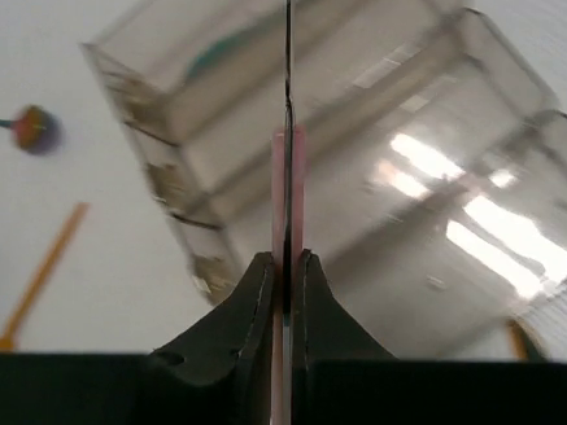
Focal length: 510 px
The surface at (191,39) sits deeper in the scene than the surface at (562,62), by eleven centimetres.
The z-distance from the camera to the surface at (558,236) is thirty centimetres.
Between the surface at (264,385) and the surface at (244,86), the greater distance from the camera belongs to the surface at (244,86).
